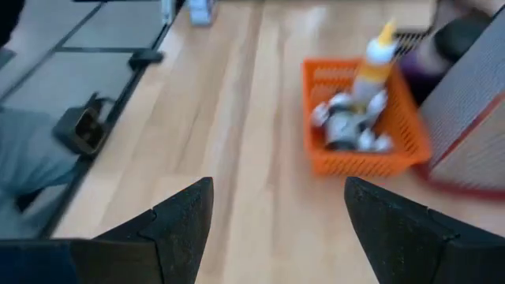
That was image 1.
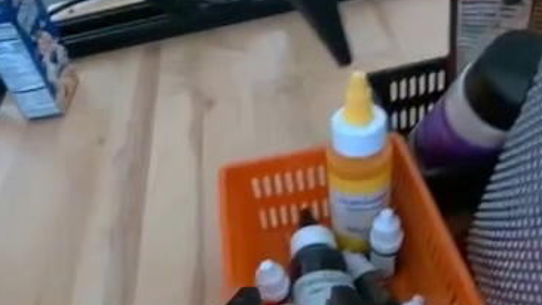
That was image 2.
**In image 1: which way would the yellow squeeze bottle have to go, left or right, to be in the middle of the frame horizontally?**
left

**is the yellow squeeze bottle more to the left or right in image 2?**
right

